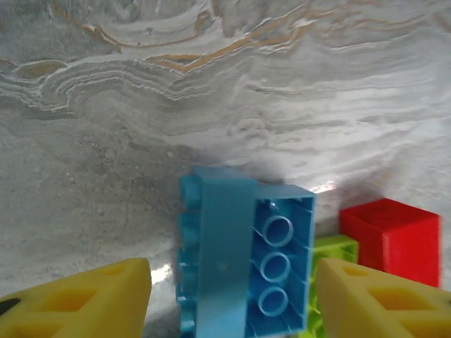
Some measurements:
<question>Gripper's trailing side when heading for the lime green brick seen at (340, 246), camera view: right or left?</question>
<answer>left</answer>
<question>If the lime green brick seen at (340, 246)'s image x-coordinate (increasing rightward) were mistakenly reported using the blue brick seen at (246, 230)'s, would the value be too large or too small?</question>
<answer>too small</answer>
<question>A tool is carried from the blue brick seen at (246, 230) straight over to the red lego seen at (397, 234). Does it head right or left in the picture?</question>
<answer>right</answer>
